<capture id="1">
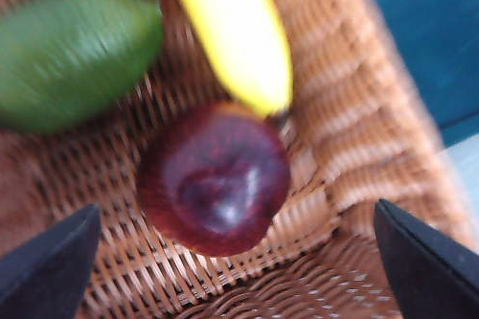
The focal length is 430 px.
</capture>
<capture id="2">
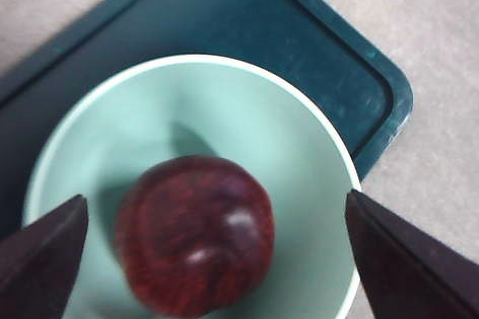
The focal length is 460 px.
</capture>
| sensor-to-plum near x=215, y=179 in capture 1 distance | 6.3 inches |
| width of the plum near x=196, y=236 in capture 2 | 2.3 inches |
